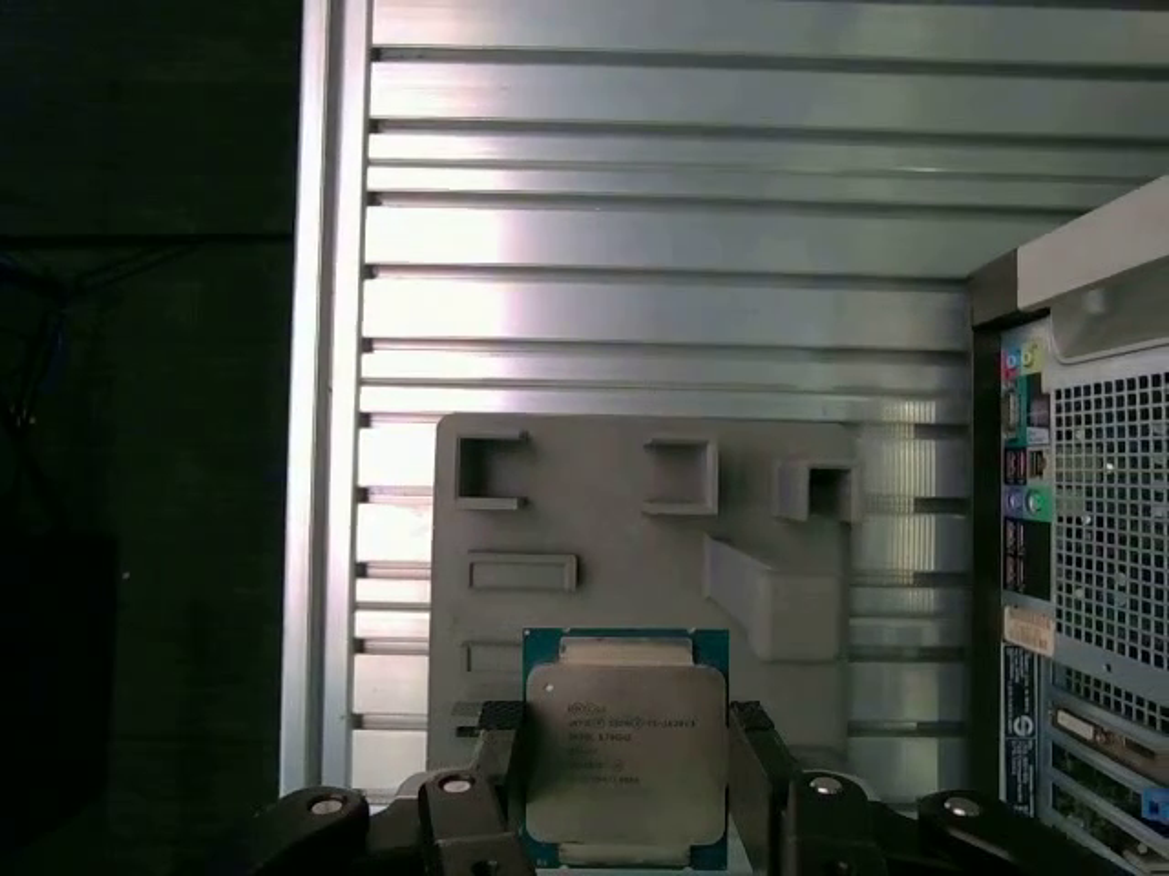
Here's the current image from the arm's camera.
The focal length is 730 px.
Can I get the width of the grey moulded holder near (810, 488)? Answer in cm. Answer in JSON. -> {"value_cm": 4.7}
